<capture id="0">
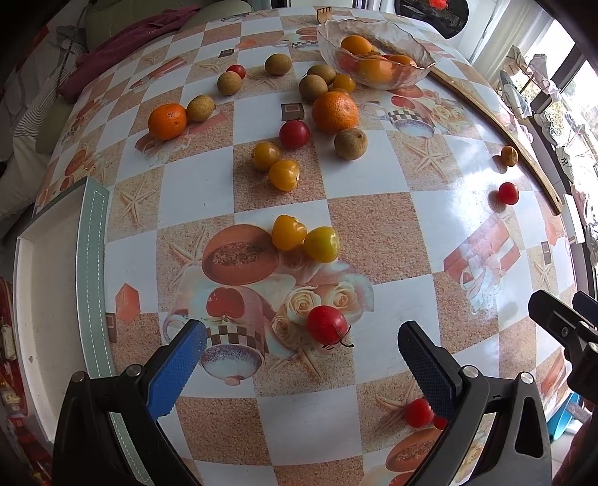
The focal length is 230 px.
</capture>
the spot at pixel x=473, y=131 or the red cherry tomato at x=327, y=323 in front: The red cherry tomato at x=327, y=323.
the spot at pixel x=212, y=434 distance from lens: 12.2 centimetres.
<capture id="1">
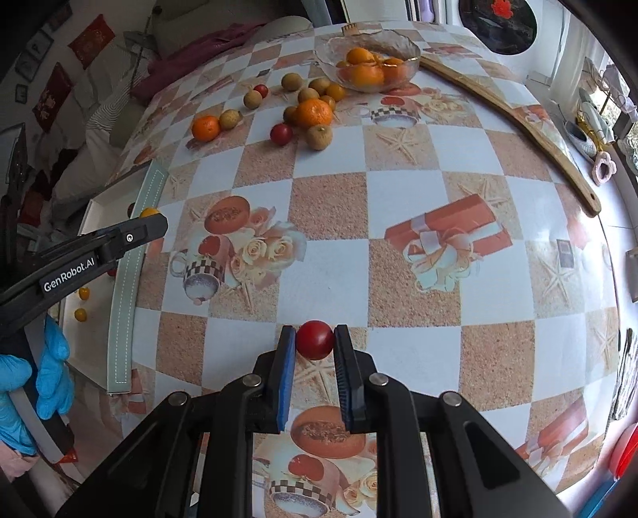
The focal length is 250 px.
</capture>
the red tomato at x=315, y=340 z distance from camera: 12.1 centimetres.
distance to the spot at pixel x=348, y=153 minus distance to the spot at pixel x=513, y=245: 6.1 centimetres.
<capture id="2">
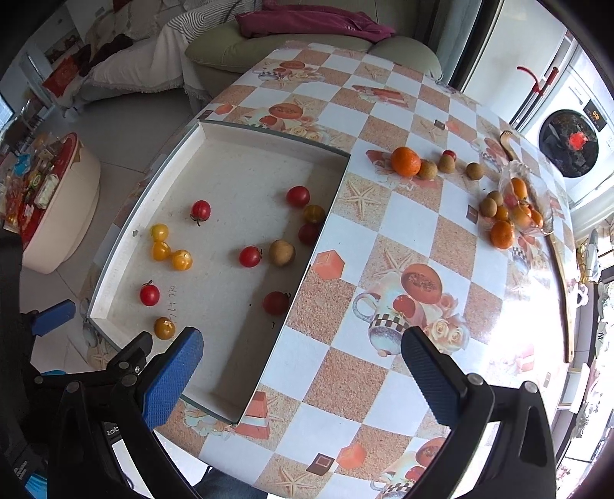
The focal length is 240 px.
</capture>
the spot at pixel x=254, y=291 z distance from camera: 22.5 centimetres.
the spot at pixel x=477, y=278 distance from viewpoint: 23.0 centimetres.
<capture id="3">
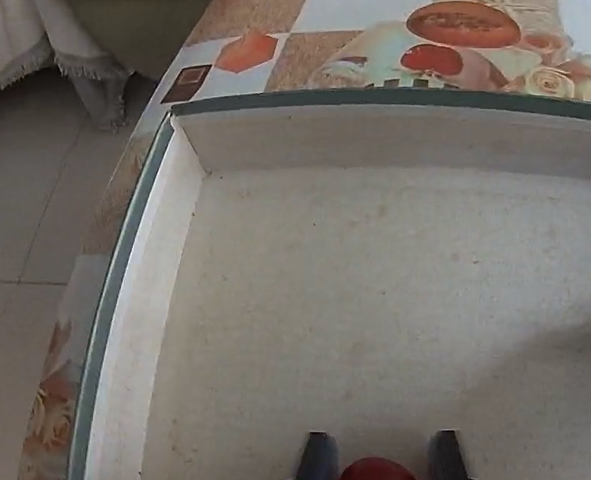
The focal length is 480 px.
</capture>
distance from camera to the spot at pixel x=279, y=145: 17.2 centimetres.
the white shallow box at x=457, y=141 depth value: 15.4 centimetres.
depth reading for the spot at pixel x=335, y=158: 17.2 centimetres.
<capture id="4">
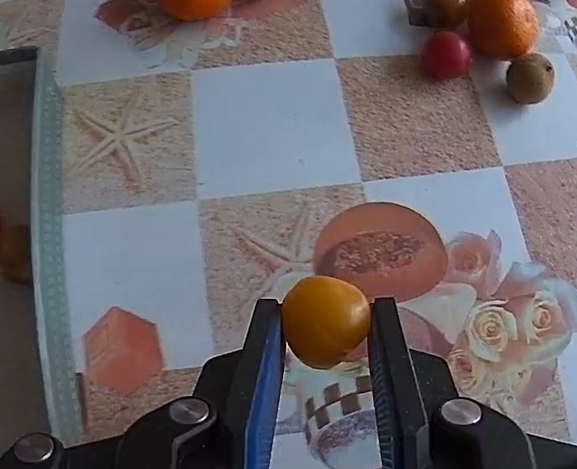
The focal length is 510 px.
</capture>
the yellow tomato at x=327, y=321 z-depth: 11.4 centimetres.
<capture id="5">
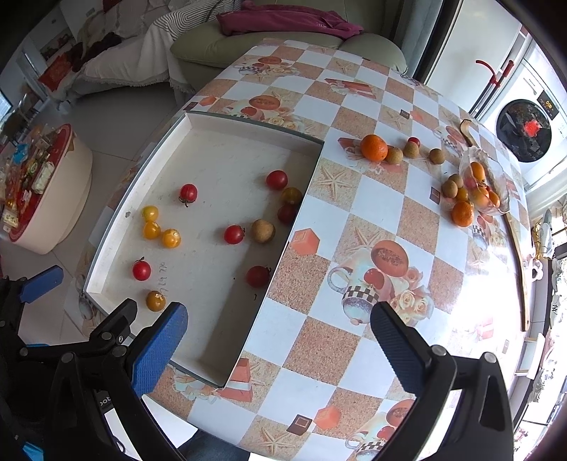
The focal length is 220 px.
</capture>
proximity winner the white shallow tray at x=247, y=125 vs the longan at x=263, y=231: The longan.
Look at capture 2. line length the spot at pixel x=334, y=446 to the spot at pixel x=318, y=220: 23.2 centimetres.
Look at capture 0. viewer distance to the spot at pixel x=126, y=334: 13.8 centimetres.
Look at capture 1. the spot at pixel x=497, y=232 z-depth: 15.0 centimetres.
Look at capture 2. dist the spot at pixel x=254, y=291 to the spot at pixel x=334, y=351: 9.7 centimetres.
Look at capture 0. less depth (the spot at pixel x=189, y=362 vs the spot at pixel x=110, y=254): The spot at pixel x=189, y=362.
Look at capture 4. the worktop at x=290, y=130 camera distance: 21.3 centimetres.
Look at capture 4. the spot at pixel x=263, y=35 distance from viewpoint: 22.9 centimetres.
